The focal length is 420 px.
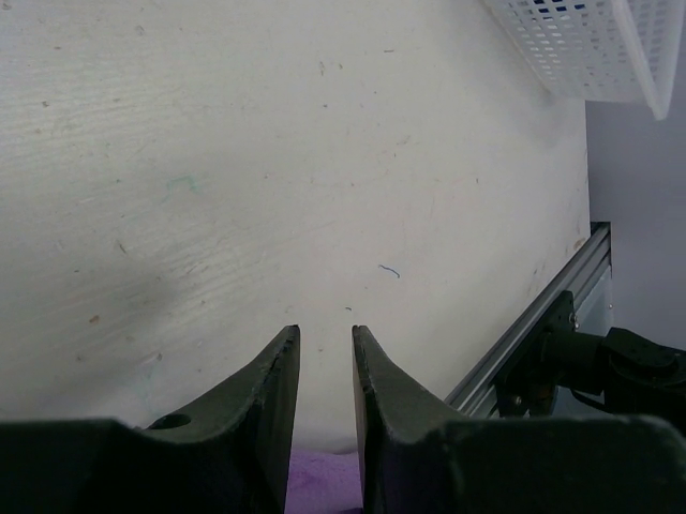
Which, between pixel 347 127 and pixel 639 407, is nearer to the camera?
pixel 347 127

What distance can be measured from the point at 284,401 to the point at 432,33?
0.29m

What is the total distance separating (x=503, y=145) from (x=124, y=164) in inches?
13.11

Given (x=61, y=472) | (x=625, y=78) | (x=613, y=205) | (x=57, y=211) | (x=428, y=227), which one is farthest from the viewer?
(x=613, y=205)

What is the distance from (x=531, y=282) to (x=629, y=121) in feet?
0.99

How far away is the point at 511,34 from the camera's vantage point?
377 mm

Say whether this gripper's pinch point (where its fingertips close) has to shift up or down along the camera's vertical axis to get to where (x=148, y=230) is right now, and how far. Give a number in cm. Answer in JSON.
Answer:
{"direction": "up", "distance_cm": 3.7}

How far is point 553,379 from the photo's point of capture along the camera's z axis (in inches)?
17.82

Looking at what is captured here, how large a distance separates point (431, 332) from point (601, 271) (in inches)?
17.99

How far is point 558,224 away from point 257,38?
43.8cm

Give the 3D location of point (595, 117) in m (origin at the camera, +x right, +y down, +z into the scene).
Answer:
(0.351, -0.205, 0.592)

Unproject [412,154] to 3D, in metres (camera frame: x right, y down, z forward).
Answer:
(0.044, -0.075, 0.296)

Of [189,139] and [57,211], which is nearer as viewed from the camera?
[57,211]

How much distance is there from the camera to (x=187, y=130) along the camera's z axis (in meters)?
0.18

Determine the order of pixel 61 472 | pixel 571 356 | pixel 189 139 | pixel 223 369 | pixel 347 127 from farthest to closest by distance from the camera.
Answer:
1. pixel 571 356
2. pixel 347 127
3. pixel 223 369
4. pixel 189 139
5. pixel 61 472

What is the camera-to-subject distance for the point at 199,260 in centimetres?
19.2

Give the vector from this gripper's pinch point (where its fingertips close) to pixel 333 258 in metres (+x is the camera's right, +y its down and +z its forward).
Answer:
(-0.001, -0.025, 0.103)

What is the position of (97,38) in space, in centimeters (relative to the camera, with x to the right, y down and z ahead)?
(-9.6, -8.4, 15.6)

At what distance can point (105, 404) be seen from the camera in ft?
0.55

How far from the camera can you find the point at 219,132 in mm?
194

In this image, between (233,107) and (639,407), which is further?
(639,407)

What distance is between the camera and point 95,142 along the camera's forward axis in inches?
6.24

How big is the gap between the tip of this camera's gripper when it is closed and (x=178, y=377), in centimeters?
8.6

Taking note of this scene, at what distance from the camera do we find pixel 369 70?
10.22 inches

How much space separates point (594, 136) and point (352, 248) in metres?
0.52

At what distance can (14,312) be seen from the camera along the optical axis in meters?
0.14

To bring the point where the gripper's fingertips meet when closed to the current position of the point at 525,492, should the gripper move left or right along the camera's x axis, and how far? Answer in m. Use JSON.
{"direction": "right", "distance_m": 0.021}
